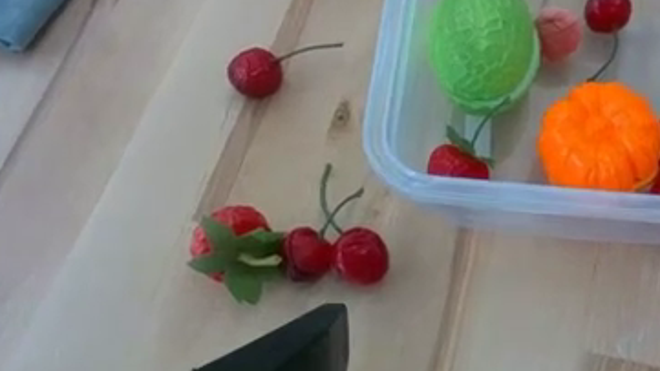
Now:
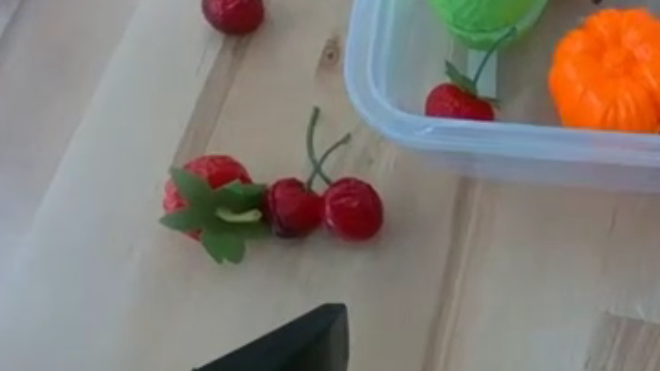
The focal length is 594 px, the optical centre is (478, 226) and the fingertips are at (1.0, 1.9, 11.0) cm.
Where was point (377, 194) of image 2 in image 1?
[384, 243]
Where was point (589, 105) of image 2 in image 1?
[573, 165]
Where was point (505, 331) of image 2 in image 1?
[498, 368]
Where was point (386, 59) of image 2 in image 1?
[397, 122]
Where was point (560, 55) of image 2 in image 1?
[548, 122]
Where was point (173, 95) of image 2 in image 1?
[198, 151]
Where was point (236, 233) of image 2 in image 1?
[255, 276]
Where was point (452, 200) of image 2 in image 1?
[451, 249]
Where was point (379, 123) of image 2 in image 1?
[390, 178]
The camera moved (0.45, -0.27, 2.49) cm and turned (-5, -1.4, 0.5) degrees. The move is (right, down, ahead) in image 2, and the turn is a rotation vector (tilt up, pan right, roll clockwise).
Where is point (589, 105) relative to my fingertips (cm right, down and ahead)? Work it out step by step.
In image 1: (573, 165)
Lens distortion: small
Corrected for the turn = (573, 165) rotated by (5, 1.4, -0.5) degrees = (589, 111)
Shift in y = 111 − 105 = 6 px, too small to triangulate
Depth by eye ≈ 20.9 cm
Right of the camera = (x − centre x) × depth / focal length = (589 − 478) × 20.9 / 594 = 3.9 cm
Down from the camera = (y − centre y) × depth / focal length = (105 − 226) × 20.9 / 594 = -4.3 cm
From the fingertips = (right, down, depth) − fingertips = (3.9, -4.3, 20.9) − (1.0, 1.9, 11.0) = (2.9, -6.2, 9.9) cm
Is that point where the fingertips would close? no
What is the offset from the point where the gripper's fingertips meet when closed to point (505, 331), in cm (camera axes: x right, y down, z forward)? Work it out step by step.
In image 1: (498, 368)
Lens distortion: small
Corrected for the turn = (498, 368) rotated by (5, 1.4, -0.5) degrees = (513, 314)
Shift in y = 314 − 331 = -17 px
Pixels from centre = 314 − 226 = 88 px
Depth = (focal length × move down − pixels from centre × move ahead) / shift = (594 × (-0.27) − 88 × 2.49) / (-17) = (-160.38 − 219.12) / (-17) = -379.5 / (-17) = 22.3 cm
Right of the camera = (x − centre x) × depth / focal length = (505 − 478) × 22.3 / 594 = 1.0 cm
Down from the camera = (y − centre y) × depth / focal length = (331 − 226) × 22.3 / 594 = 3.9 cm
From the fingertips = (right, down, depth) − fingertips = (1.0, 3.9, 22.3) − (1.0, 1.9, 11.0) = (0.0, 2.0, 11.3) cm
Is that point where the fingertips would close? no
